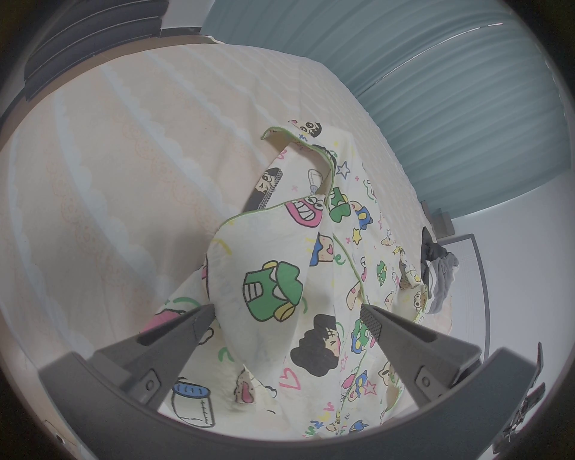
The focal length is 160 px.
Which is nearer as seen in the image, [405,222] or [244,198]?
[244,198]

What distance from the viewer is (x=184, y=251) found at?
96mm

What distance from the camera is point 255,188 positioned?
0.448ft

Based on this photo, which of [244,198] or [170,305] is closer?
[170,305]

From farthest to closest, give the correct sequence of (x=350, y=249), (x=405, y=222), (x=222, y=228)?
(x=405, y=222) → (x=350, y=249) → (x=222, y=228)

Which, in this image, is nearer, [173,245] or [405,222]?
[173,245]

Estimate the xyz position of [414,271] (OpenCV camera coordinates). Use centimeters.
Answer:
(31.3, 10.3, 30.7)

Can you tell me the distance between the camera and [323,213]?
0.511 feet

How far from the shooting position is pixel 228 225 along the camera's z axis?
0.11 metres

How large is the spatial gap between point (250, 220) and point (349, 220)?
0.13m

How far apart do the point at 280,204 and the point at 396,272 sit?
0.34 m

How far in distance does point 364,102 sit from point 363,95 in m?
0.06

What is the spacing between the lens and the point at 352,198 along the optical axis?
224 millimetres

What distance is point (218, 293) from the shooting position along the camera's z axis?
0.09 metres

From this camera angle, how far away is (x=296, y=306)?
10.3cm

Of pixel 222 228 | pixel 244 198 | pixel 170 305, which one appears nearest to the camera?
pixel 170 305

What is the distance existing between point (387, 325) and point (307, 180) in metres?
0.15

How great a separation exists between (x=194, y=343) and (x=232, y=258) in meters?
0.06

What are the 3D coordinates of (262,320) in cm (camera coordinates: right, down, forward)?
(-1.6, 5.8, 8.9)

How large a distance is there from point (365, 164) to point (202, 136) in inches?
15.66

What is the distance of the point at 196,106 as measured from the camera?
13.1 centimetres

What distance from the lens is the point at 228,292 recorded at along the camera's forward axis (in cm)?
8.9

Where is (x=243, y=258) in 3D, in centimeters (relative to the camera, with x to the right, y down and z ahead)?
(-2.9, 2.0, 10.1)
